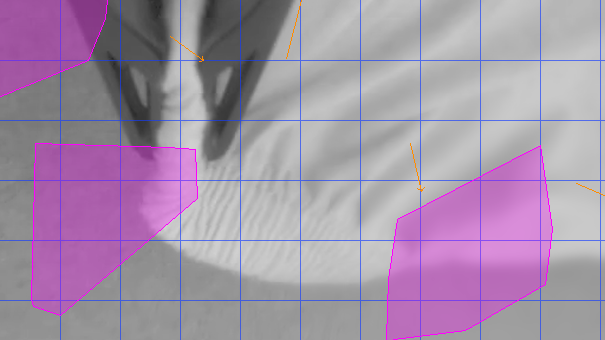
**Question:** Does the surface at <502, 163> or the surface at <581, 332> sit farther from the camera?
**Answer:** surface at <581, 332>

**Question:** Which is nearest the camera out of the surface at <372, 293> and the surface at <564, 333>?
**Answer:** surface at <372, 293>

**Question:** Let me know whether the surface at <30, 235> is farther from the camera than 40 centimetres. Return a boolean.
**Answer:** False

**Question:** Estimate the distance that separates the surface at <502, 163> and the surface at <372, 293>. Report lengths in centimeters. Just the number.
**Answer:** 10.5

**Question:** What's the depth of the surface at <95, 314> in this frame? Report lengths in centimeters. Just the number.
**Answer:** 23.3

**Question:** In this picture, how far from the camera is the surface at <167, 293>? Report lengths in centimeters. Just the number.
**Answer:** 23.6

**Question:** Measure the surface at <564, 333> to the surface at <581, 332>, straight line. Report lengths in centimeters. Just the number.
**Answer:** 1.0

